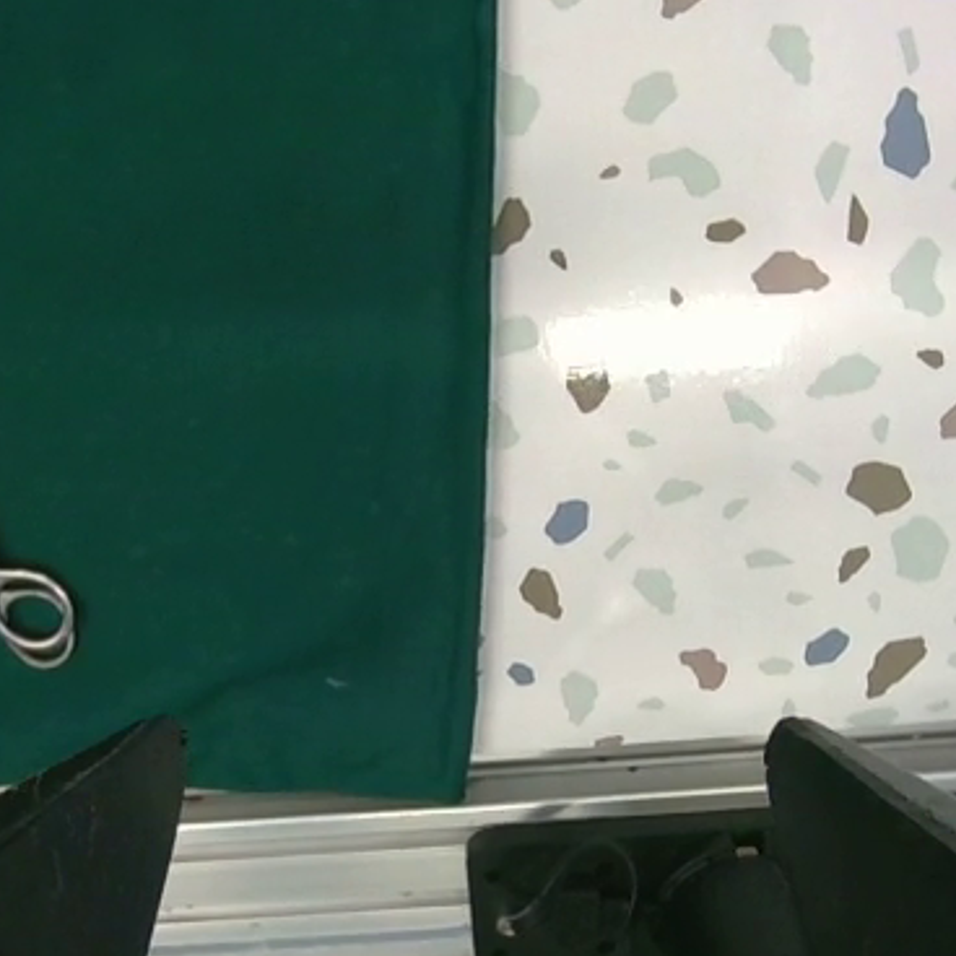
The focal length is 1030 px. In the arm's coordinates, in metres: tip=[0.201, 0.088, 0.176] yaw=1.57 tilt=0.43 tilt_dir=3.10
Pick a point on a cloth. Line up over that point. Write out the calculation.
Cloth: at (206, 201)
Going straight down, the gripper lands at: (468, 435)
Gap right in the image ~ -0.068 m
Gap up in the image ~ 0.064 m
Image right, in the arm's axes = (cos(yaw), sin(yaw)) = (cos(1.57), sin(1.57)) = (0.001, 1.000)
Image up, in the arm's axes = (-sin(yaw), cos(yaw)) = (-1.000, 0.001)
Move = gap right * image right + gap up * image up = -0.068 * (0.001, 1.000) + 0.064 * (-1.000, 0.001) = (-0.064, -0.068) m
Goal = tip + move = (0.201, 0.088) + (-0.064, -0.068) = (0.137, 0.020) m
Distance to move = sqrt((-0.064)**2 + (-0.068)**2) = 0.093 m
Already lined up (within 0.02 m)? 0.093 >= 0.02, so no
